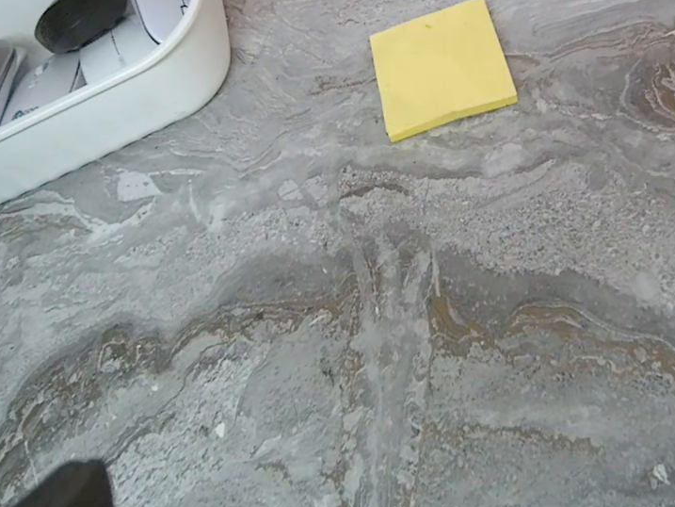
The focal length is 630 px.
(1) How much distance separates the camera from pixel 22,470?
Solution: Approximately 37.3 centimeters.
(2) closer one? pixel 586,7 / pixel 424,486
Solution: Pixel 424,486.
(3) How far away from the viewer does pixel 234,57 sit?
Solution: Approximately 44.8 centimeters.
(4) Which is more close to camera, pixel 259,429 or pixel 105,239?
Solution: Pixel 259,429.
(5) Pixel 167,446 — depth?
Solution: Approximately 34.8 centimeters.
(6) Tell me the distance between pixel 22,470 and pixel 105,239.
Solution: Approximately 12.3 centimeters.
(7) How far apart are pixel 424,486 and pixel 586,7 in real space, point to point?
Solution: Approximately 26.4 centimeters.
